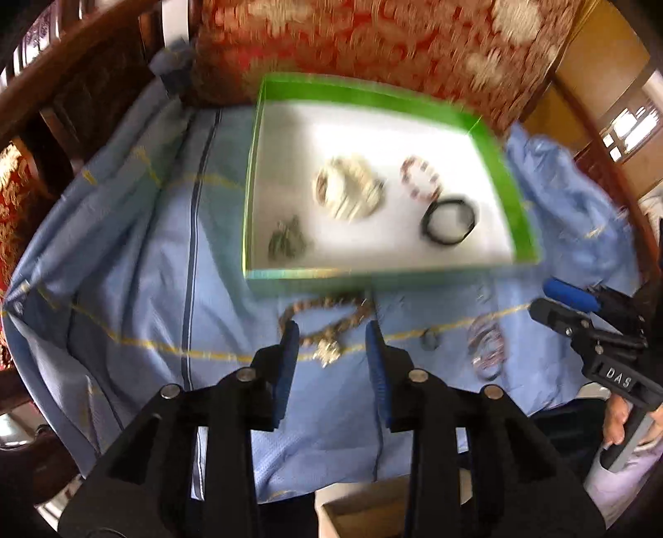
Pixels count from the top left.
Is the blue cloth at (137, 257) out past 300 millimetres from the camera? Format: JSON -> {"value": false}
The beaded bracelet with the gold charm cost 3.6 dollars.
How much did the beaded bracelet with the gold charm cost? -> It cost 3.6 dollars.
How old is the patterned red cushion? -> Can't tell from the photo
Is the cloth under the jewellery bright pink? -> No, it's blue
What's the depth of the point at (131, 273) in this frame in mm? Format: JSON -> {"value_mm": 173}
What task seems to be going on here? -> Sorting bracelets into a box
